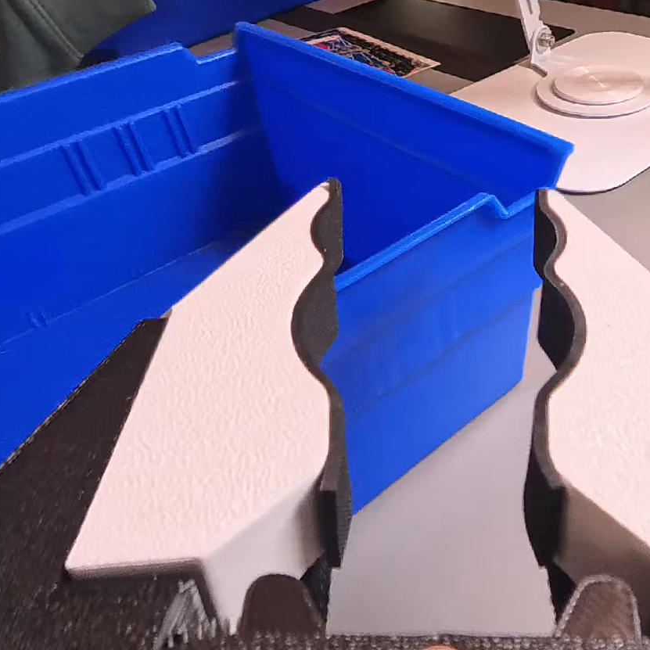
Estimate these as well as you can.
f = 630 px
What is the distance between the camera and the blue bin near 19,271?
0.315 meters
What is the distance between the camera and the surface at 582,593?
0.060 meters
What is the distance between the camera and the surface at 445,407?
0.208 meters
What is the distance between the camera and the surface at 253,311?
0.099 meters
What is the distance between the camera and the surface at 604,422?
0.074 meters
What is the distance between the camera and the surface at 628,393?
0.077 meters
